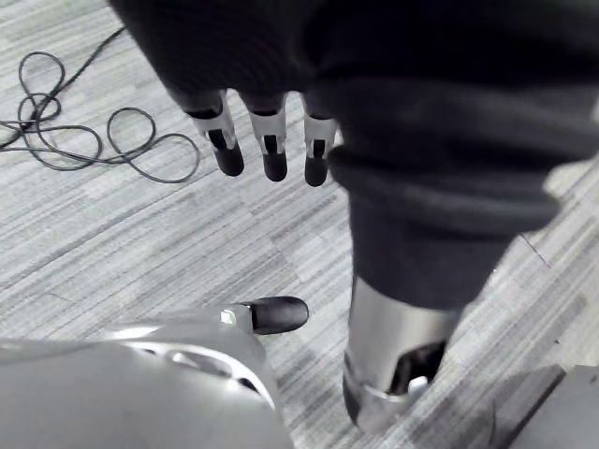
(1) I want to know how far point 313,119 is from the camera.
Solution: about 11.6 centimeters
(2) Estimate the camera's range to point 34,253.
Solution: about 51.0 centimeters
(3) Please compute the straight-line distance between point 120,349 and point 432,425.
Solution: about 57.9 centimeters
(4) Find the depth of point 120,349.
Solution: about 15.7 centimeters
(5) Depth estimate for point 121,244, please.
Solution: about 53.6 centimeters
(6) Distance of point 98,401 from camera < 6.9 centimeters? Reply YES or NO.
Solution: NO
